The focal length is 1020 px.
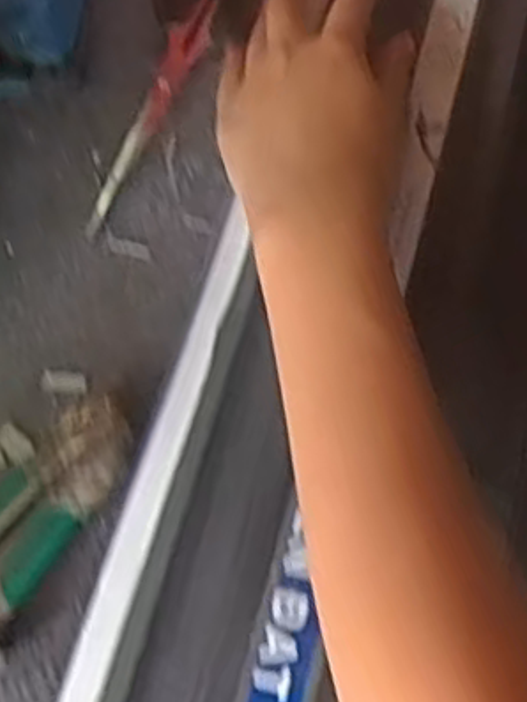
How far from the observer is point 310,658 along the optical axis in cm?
36.7

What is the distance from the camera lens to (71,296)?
46.8cm

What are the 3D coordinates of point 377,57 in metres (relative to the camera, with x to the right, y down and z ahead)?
(0.052, -0.134, 0.460)

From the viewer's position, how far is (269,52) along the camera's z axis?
0.442 meters

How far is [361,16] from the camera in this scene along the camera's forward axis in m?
0.460

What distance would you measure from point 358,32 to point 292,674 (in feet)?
0.896

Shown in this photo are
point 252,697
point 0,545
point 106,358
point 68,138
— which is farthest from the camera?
point 68,138

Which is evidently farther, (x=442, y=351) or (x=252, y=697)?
(x=442, y=351)

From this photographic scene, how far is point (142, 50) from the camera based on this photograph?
51.5 centimetres

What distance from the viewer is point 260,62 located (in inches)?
17.49

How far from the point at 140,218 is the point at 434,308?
148mm

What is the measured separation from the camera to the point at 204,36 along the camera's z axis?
51.7 cm

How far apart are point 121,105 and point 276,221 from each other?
0.548 feet

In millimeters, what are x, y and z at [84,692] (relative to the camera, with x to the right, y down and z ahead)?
(-63, 121, 369)

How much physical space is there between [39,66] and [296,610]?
0.967ft

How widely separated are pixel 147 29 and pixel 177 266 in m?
0.138

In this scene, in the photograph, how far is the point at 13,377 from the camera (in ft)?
1.478

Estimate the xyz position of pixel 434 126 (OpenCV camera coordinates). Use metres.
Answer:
(0.077, -0.102, 0.454)

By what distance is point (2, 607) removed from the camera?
399mm

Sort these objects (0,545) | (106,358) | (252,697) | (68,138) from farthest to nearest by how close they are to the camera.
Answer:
(68,138), (106,358), (0,545), (252,697)

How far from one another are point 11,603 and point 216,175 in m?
0.215

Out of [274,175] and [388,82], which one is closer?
[274,175]
